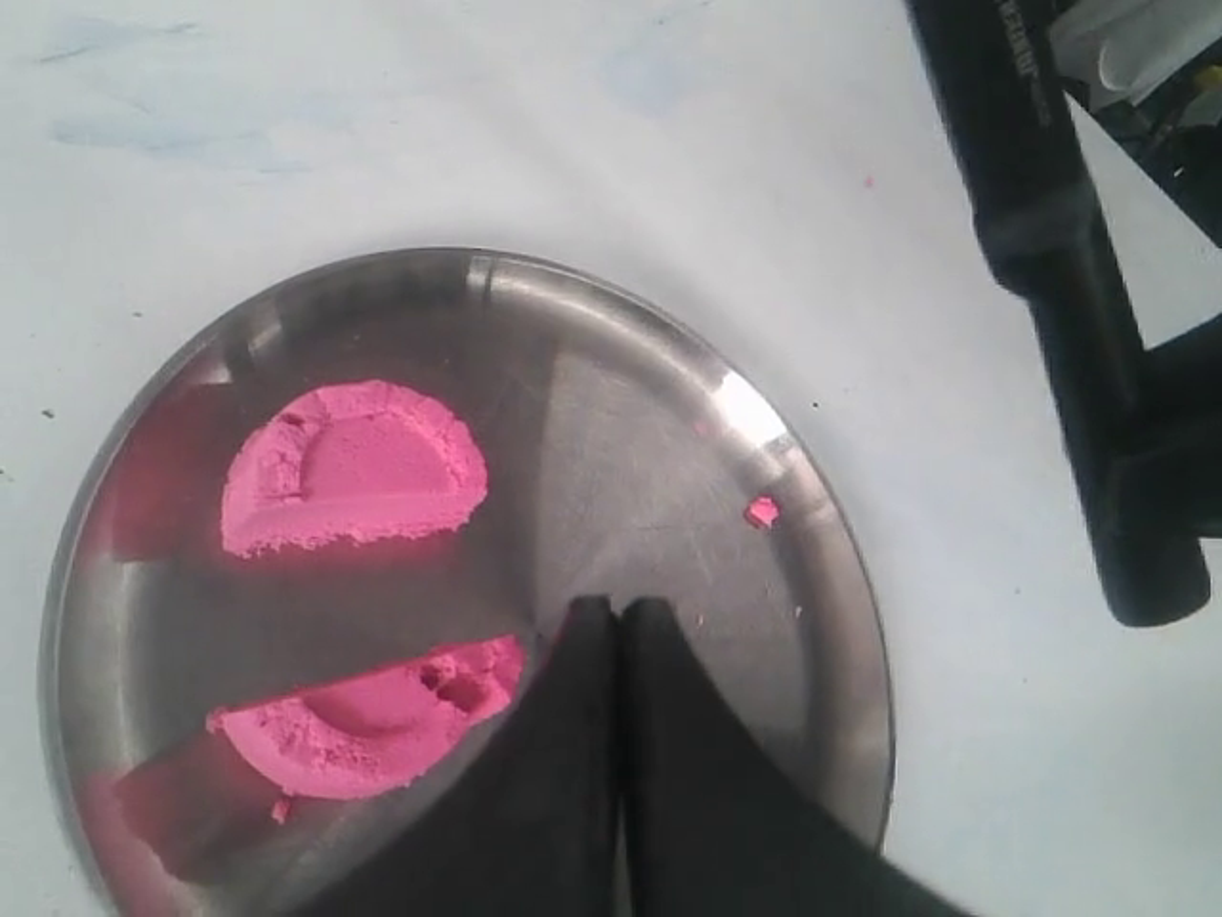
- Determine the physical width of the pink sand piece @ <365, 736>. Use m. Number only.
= 0.029
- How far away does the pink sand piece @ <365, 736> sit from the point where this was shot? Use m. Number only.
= 0.240
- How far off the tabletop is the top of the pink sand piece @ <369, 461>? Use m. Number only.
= 0.033
